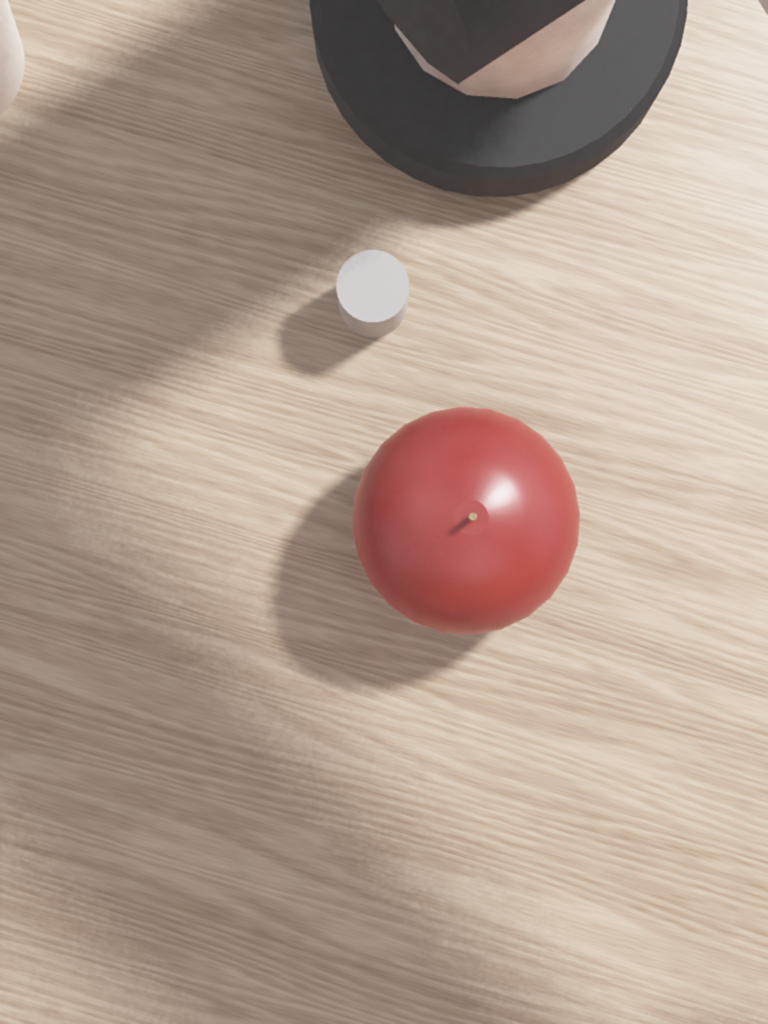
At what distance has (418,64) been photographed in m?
0.599

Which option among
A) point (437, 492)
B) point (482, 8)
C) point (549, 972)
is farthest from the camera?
point (549, 972)

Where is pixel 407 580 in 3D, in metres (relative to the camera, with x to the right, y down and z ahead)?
(0.008, 0.024, 0.561)

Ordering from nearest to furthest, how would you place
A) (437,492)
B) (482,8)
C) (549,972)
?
(482,8), (437,492), (549,972)

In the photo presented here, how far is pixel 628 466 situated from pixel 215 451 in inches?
6.42

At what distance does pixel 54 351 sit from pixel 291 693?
164 millimetres

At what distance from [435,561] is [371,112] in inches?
6.87

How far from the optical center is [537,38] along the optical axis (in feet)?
1.746

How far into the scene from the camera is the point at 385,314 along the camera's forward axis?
592mm

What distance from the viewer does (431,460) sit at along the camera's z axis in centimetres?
55.7

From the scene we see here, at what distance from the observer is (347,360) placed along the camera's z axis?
63.0 centimetres

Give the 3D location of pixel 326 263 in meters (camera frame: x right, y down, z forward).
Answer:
(-0.023, -0.098, 0.631)

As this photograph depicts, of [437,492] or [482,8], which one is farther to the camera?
[437,492]

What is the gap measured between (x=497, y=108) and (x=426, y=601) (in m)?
0.189

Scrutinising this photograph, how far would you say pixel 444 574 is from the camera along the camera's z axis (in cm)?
55.4

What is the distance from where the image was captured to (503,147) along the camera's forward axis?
598 millimetres

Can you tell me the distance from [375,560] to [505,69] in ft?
0.592

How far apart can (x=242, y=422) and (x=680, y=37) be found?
223 mm

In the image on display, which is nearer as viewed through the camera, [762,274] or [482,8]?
[482,8]

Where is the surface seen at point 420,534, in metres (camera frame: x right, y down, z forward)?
(0.013, 0.008, 0.553)

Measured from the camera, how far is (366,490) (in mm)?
572

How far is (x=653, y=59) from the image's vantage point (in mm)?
599
